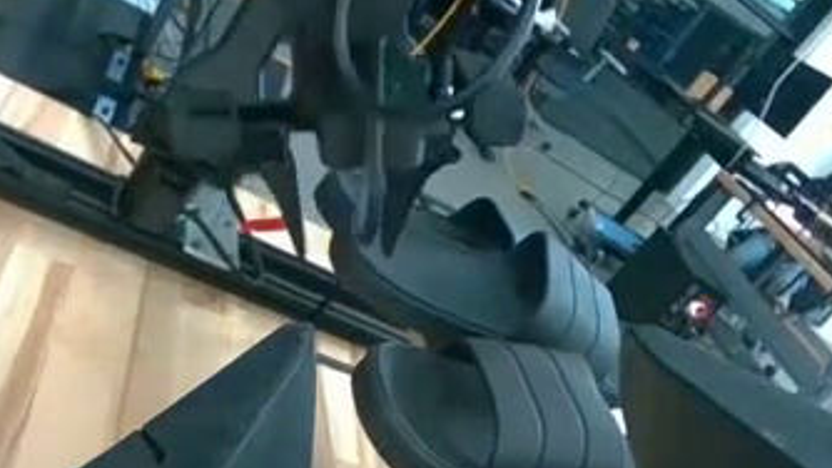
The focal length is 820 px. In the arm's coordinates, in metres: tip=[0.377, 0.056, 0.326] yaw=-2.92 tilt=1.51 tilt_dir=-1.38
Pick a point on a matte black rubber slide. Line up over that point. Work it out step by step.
Matte black rubber slide: pixel (484, 414)
Where the gripper would land: below the picture
Error right in the picture ≈ 0.130 m
Error up in the picture ≈ 0.242 m
Picture right, in the arm's axes = (cos(yaw), sin(yaw)) = (cos(-2.92), sin(-2.92)) = (-0.976, -0.220)
Picture up, in the arm's axes = (-sin(yaw), cos(yaw)) = (0.220, -0.976)
Move = error right × picture right + error up × picture up = 0.130 × (-0.976, -0.220) + 0.242 × (0.220, -0.976) = (-0.074, -0.265) m
Goal = tip + move = (0.377, 0.056) + (-0.074, -0.265) = (0.303, -0.209) m
Distance to move = √((-0.074)² + (-0.265)²) = 0.275 m
Lined up before moving (within 0.02 m)? 0.275 ≥ 0.02, so no
